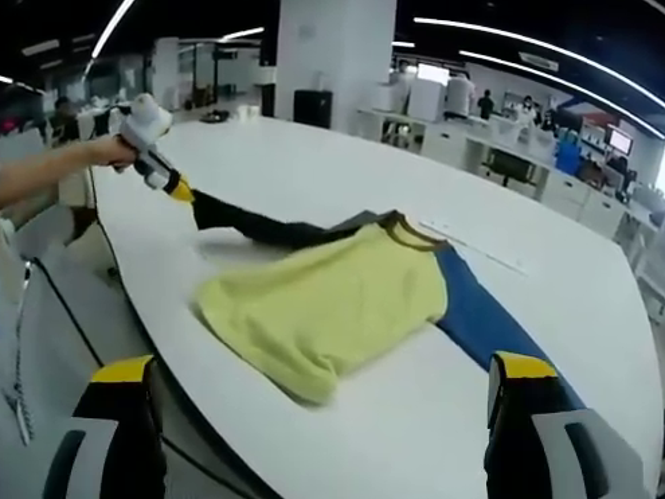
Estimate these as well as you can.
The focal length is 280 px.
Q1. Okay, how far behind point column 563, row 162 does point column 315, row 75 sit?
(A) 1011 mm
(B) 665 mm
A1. (A) 1011 mm

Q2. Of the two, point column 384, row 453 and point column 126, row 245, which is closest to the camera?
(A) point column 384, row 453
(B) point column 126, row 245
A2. (A) point column 384, row 453

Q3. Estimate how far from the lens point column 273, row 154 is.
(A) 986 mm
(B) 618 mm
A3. (A) 986 mm

